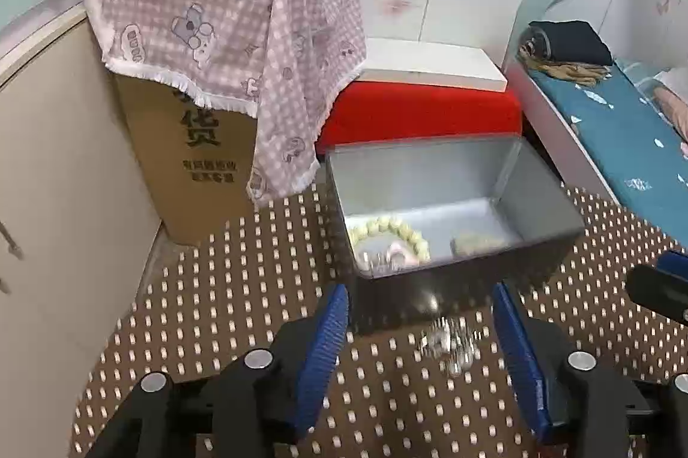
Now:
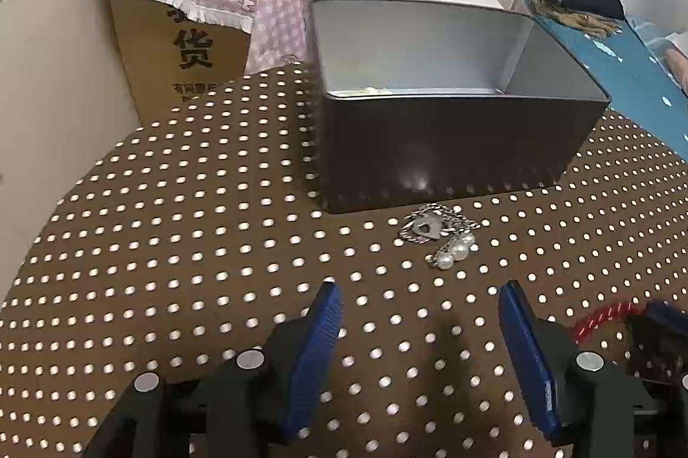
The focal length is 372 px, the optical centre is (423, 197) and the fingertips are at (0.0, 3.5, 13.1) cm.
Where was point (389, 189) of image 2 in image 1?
[406, 312]
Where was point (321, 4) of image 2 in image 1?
[337, 156]
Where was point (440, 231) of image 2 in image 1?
[450, 344]
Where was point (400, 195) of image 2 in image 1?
[416, 315]
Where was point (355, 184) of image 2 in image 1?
[379, 311]
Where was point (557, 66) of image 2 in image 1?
[542, 191]
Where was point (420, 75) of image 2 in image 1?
[425, 195]
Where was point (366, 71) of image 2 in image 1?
[377, 201]
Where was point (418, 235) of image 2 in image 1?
[433, 351]
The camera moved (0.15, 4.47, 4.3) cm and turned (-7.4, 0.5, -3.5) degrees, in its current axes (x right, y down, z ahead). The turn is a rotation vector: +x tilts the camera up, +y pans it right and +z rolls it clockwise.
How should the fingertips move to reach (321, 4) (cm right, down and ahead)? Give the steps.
Same point in image 1: (337, 156)
Lens distortion: too large to triangulate
Estimated depth ≈ 17.3 cm
Right of the camera ≈ -5.4 cm
Down from the camera ≈ -10.2 cm
Offset = (right, down, depth) - fingertips = (-5.4, -10.2, 17.3) - (0.0, 3.5, 13.1) = (-5.4, -13.7, 4.2) cm
If I closed now, would that point be between the fingertips? no
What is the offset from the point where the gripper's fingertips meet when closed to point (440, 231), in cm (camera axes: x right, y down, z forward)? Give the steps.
Same point in image 1: (450, 344)
Lens distortion: too large to triangulate
Estimated depth ≈ 17.8 cm
Right of the camera = (x - centre x) · depth / focal length = (440 - 423) · 17.8 / 372 = 0.8 cm
Down from the camera = (y - centre y) · depth / focal length = (231 - 197) · 17.8 / 372 = 1.6 cm
Offset = (right, down, depth) - fingertips = (0.8, 1.6, 17.8) - (0.0, 3.5, 13.1) = (0.8, -1.9, 4.7) cm
If I closed now, would that point be between the fingertips? no
